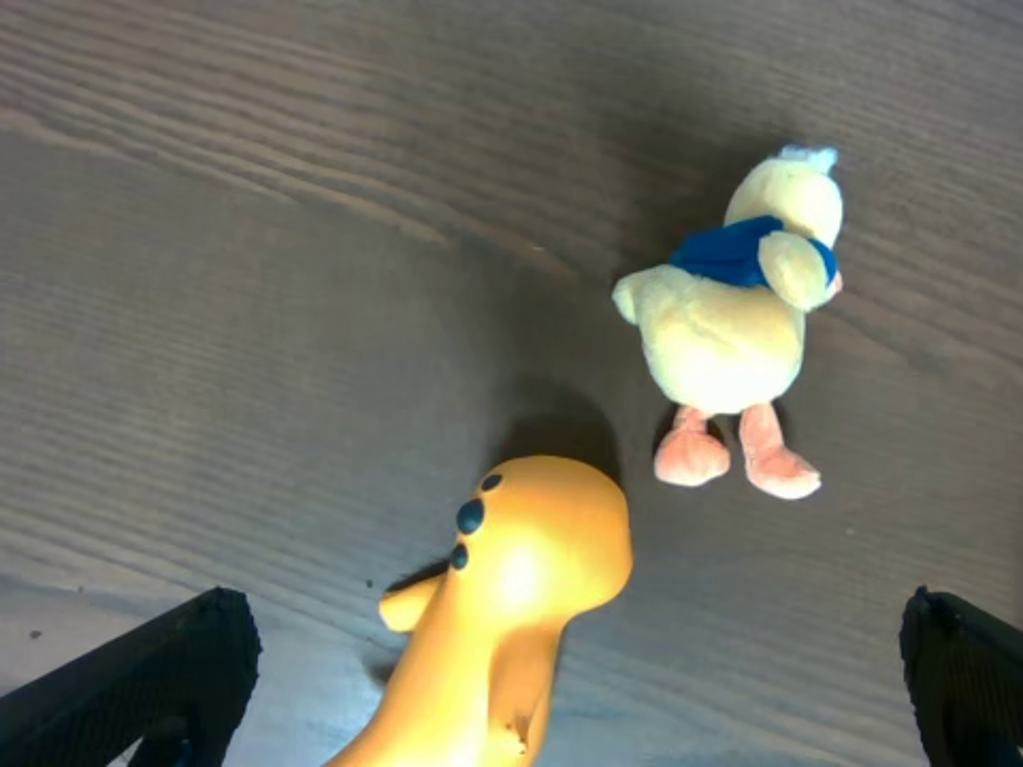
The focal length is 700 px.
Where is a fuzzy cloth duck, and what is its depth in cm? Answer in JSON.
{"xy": [717, 305], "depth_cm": 26.0}
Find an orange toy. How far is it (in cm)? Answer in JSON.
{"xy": [540, 563], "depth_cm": 24.2}
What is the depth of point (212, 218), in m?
0.317
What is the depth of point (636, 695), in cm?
29.7
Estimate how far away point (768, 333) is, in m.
0.261
